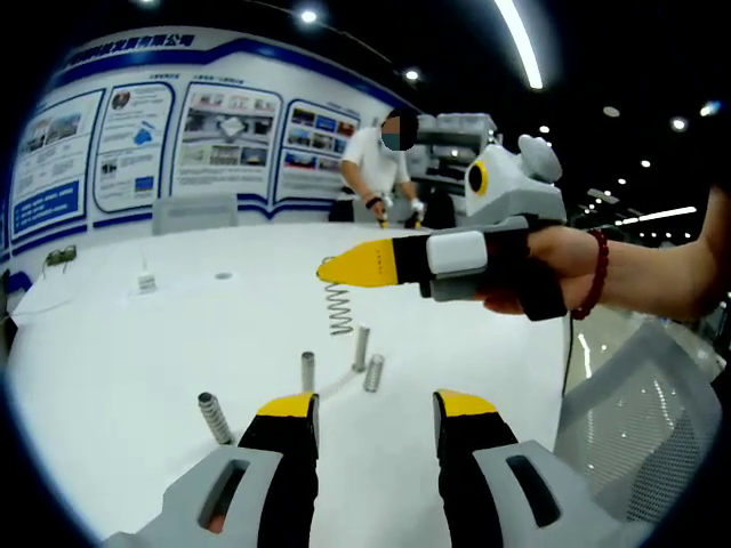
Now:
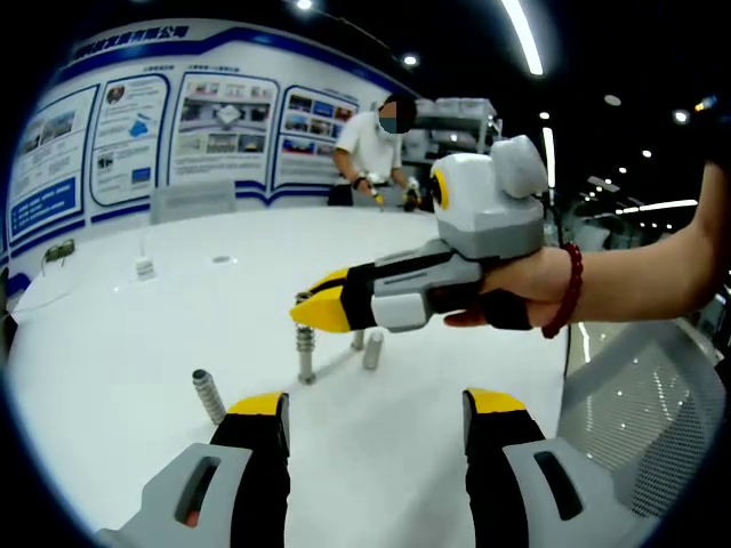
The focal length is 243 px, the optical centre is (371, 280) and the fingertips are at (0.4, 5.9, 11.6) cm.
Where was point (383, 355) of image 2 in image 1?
[384, 378]
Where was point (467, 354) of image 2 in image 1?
[466, 374]
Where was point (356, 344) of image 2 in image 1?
[358, 365]
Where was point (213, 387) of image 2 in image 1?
[218, 409]
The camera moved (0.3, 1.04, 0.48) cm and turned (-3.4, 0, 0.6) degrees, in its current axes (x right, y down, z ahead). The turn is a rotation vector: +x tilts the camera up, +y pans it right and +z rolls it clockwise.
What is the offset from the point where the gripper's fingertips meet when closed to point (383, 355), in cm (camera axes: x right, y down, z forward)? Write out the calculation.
Match in image 1: (384, 378)
Lens distortion: small
Corrected for the turn = (384, 378) rotated by (3.4, 0, -0.6) degrees = (385, 361)
Disparity in y = 361 - 355 = 6 px, too small to triangulate
Depth ≈ 26.0 cm
Right of the camera ≈ 1.4 cm
Down from the camera ≈ 8.4 cm
Offset = (right, down, depth) - fingertips = (1.4, 8.4, 26.0) - (0.4, 5.9, 11.6) = (1.0, 2.5, 14.4) cm
Between the fingers? no
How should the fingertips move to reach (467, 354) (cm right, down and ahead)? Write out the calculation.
Match in image 1: (466, 374)
Lens distortion: too large to triangulate
Depth ≈ 27.6 cm
Right of the camera ≈ 12.0 cm
Down from the camera ≈ 9.3 cm
Offset = (right, down, depth) - fingertips = (12.0, 9.3, 27.6) - (0.4, 5.9, 11.6) = (11.6, 3.4, 16.0) cm
Between the fingers? no
